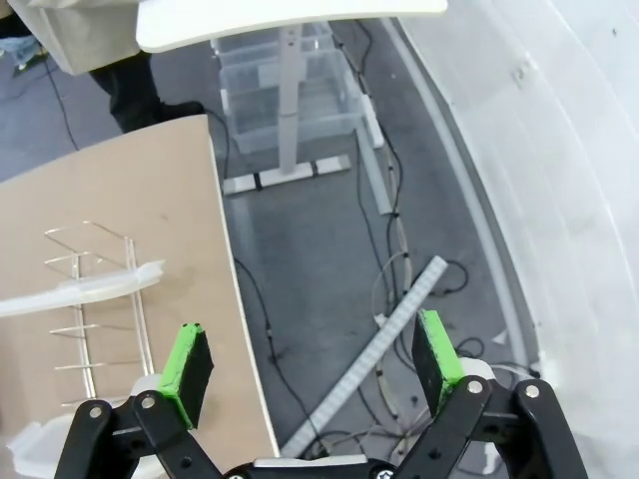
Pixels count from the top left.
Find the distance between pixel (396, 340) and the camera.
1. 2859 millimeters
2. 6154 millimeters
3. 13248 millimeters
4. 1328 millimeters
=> 4.
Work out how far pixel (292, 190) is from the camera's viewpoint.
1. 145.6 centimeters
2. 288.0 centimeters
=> 1.
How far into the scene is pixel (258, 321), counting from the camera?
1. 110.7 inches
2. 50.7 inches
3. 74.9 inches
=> 2.
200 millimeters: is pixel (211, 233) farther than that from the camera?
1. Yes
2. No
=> 1.
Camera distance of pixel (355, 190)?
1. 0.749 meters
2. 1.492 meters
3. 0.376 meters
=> 2.
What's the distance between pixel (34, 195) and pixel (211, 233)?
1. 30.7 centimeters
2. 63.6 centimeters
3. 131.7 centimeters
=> 1.
